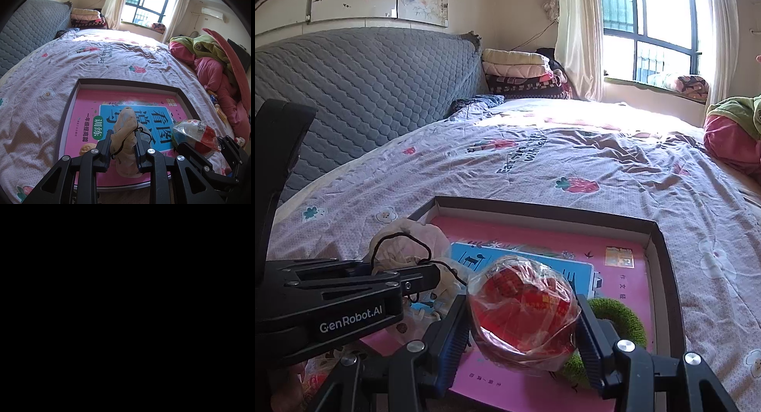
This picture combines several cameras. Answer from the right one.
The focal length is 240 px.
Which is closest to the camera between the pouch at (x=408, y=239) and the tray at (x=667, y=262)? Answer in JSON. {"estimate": "pouch"}
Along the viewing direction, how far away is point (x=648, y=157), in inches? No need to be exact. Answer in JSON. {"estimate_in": 20}
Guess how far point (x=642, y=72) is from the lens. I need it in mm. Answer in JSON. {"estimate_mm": 2546}
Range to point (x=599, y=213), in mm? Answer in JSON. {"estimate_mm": 267}
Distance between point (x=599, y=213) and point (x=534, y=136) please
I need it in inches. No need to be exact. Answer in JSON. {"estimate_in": 17}
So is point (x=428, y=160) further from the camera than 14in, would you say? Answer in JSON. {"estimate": true}
